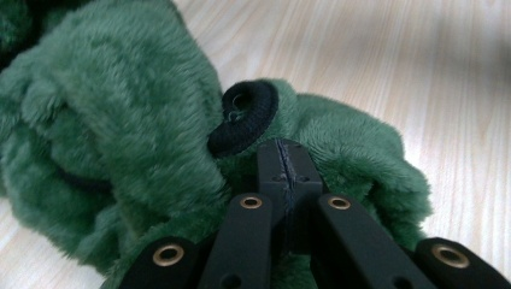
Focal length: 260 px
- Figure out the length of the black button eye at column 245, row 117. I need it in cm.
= 2.8
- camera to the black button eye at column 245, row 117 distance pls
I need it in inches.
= 3.8
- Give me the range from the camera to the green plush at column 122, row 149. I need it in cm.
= 8.8
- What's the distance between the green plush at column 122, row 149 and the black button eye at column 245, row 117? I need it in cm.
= 4.4
